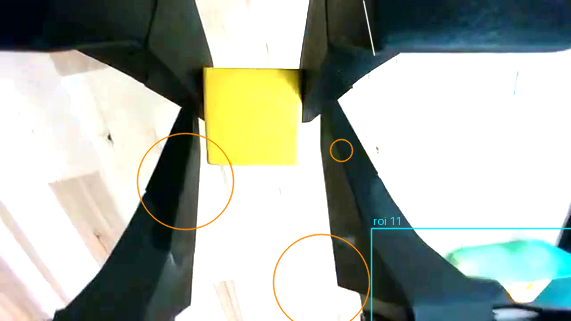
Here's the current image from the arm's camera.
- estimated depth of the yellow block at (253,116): 3.4 inches
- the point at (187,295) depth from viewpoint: 4.0 inches
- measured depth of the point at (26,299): 10.2 inches
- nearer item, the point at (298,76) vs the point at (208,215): The point at (298,76)
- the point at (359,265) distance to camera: 3.7 inches
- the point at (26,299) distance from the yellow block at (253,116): 12.4 inches
